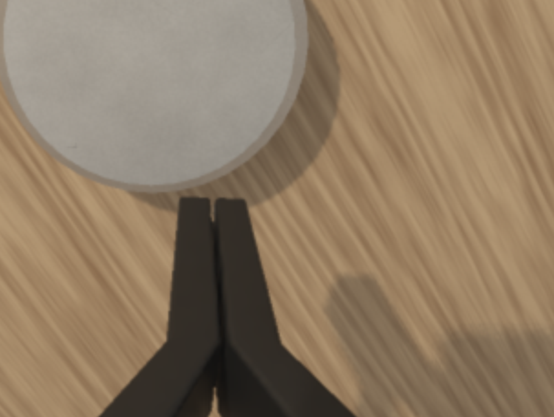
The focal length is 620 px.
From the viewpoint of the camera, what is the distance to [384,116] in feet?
0.688

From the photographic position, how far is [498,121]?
215 millimetres

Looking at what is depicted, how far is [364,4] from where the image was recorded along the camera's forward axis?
0.636ft

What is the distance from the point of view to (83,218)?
0.692ft

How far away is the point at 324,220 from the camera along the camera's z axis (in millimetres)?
223

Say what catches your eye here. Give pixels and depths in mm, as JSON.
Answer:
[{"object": "can", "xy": [150, 33], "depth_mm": 155}]
